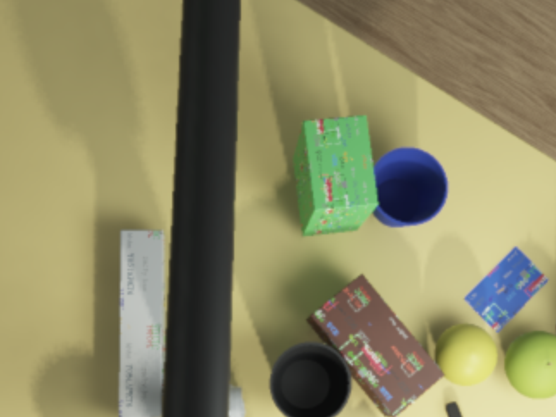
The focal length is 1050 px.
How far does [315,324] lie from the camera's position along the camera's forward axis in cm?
108.0

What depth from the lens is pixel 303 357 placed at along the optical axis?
111.2 cm

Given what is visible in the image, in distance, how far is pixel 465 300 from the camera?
1146 millimetres

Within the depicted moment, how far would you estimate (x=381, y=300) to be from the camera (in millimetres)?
1069

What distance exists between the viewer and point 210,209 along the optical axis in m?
0.669

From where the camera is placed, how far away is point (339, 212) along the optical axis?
101.4 cm

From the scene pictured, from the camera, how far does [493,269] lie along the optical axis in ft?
3.784

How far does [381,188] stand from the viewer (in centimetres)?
116.0
